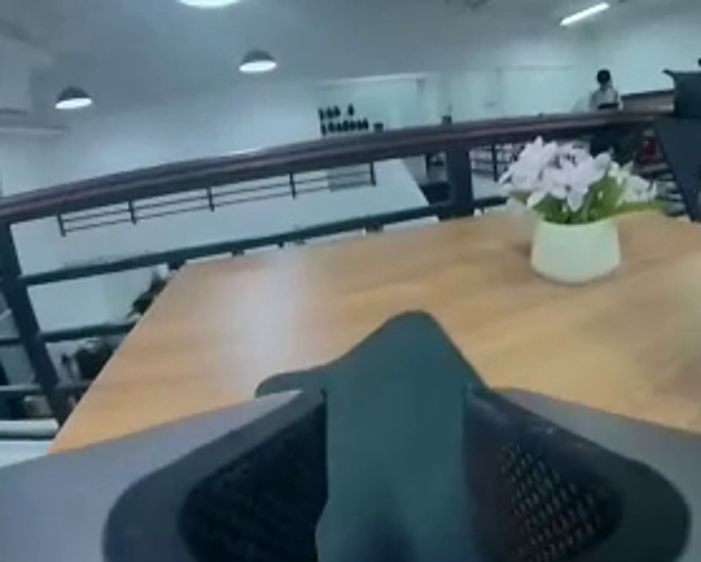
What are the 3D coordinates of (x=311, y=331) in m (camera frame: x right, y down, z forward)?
(-0.055, 0.071, 0.543)

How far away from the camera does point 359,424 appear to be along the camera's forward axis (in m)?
0.350

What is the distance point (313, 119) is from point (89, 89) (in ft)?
14.733

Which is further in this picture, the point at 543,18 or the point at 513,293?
the point at 543,18

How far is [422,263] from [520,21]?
856.5cm

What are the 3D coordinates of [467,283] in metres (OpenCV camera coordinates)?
(0.190, 0.007, 0.604)

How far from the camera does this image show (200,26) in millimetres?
5622

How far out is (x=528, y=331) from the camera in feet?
1.460

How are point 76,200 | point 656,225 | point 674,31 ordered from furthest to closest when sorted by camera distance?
point 674,31 → point 76,200 → point 656,225

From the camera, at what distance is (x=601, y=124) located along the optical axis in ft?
3.586

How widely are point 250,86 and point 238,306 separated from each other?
7.516 metres

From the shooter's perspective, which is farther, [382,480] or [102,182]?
[102,182]

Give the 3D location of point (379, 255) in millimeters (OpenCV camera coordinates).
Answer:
(61, -53, 808)

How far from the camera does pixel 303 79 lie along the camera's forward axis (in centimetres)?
664.0

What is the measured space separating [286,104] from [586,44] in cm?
693.5

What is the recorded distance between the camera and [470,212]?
1184 mm

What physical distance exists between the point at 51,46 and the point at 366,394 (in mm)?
7784

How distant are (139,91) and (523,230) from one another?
766.1 cm

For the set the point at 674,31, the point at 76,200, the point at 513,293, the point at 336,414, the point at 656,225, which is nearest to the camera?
the point at 336,414

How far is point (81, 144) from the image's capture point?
6619 mm

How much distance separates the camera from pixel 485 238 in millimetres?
804

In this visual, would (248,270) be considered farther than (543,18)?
No

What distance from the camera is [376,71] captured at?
6.722 m
